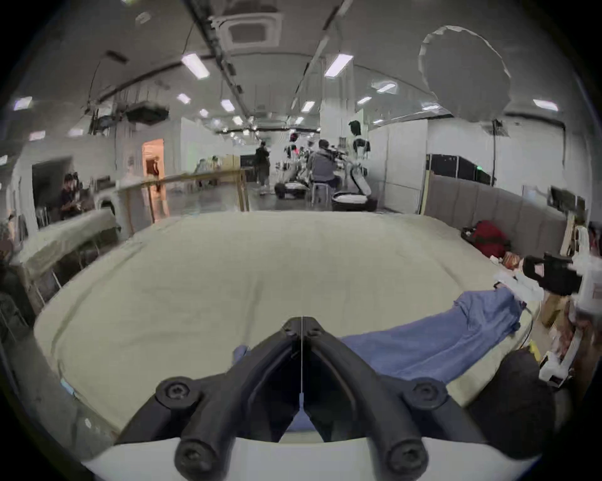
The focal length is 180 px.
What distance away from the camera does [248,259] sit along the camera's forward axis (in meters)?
0.529

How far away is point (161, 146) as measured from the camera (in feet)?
15.762

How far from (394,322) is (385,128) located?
3.900 m

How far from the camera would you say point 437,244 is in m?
0.686

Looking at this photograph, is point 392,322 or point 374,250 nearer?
point 392,322

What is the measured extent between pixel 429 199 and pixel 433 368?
54.87 inches

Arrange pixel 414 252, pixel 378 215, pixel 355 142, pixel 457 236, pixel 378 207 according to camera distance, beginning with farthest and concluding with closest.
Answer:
1. pixel 378 207
2. pixel 355 142
3. pixel 378 215
4. pixel 457 236
5. pixel 414 252

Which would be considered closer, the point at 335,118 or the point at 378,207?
the point at 378,207

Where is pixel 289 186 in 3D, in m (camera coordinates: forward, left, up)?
(3.717, 0.248, 1.173)

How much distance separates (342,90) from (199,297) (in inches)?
274.58

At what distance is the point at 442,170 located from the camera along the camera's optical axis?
10.400ft

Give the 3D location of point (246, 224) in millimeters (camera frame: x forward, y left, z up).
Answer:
(867, 275, 86)

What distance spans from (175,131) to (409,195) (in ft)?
24.974

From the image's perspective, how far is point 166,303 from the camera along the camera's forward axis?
1.021 feet

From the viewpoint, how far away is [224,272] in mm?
455

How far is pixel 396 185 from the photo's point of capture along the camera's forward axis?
2964 millimetres

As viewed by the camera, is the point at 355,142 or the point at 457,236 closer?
the point at 457,236

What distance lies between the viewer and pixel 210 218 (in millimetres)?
950

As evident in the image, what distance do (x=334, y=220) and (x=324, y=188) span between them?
2429 mm

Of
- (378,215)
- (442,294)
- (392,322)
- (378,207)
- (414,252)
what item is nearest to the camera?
(392,322)

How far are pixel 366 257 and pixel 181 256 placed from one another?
63.2 cm

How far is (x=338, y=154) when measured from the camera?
2.306 m

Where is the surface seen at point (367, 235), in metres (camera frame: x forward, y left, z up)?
(0.762, -0.295, 0.025)
